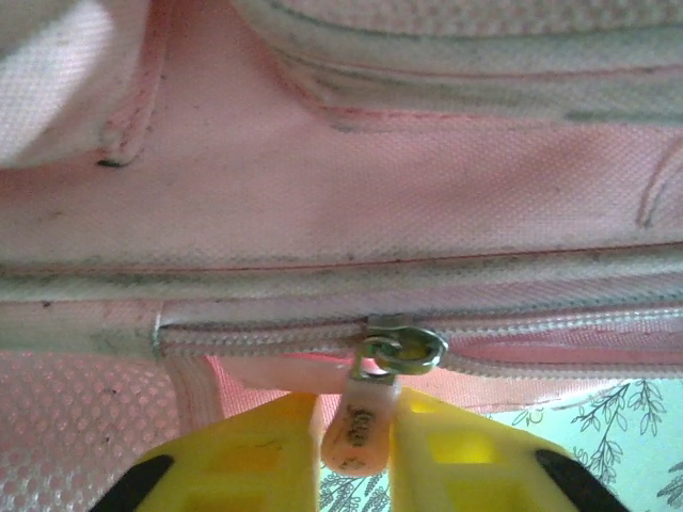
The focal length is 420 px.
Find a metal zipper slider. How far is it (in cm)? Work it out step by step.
Location: (354, 450)
Endpoints: (336, 472), (413, 326)
Span in the image = √((413 - 336)² + (472 - 326)²) = 165 px
Actual span ≈ 3.3 cm
Depth = focal length × actual span / span in the image = 420 × 3.3 / 165 = 8.4 cm
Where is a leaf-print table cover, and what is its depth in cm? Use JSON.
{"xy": [624, 432], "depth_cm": 15.7}
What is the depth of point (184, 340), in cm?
8.0
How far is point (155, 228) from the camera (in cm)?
7.9
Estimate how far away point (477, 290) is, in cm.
7.8
